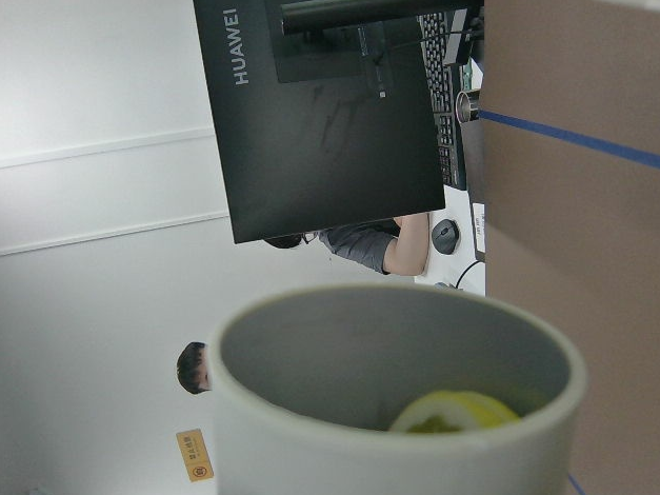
Q1. Kindly provide the distance between the point at (558, 47) and the point at (168, 159).
(A) 3 feet (B) 2 feet (C) 1 foot (D) 7 feet
A1. D

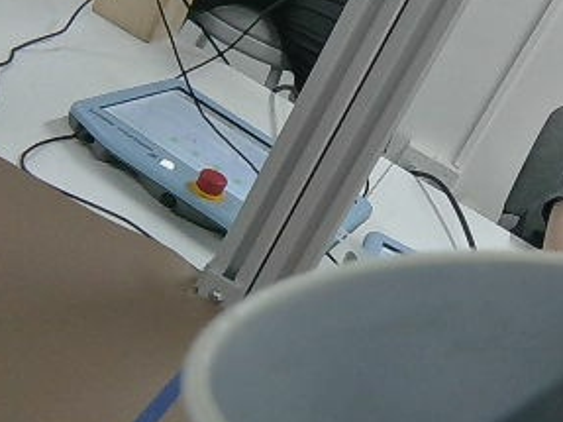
Q2. Kindly provide the distance between the point at (430, 258) and the point at (548, 26).
(A) 11 feet (B) 4 feet (C) 5 feet (D) 8 feet
A2. D

